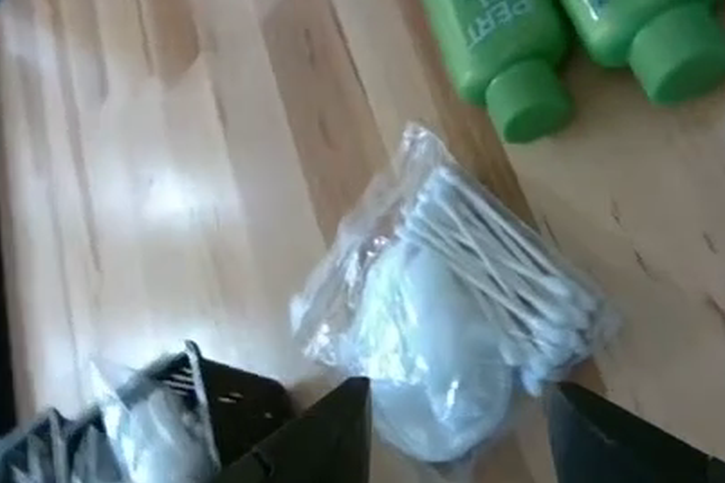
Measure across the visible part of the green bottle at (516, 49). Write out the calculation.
Real size ≈ 3.8 cm
Edges: (450, 72), (566, 33)
Apparent size = sqrt((566 - 450)^2 + (72 - 33)^2) = 122 px
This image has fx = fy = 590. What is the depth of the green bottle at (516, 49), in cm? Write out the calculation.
Distance = focal length * real size / apparent size = 590 * 3.8 / 122 = 18.4 cm
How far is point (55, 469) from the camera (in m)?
0.266
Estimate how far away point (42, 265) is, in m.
0.419
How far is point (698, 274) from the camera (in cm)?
16.2
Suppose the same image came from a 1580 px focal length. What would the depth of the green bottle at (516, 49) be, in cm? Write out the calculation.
Distance = focal length * real size / apparent size = 1580 * 3.8 / 122 = 49.2 cm
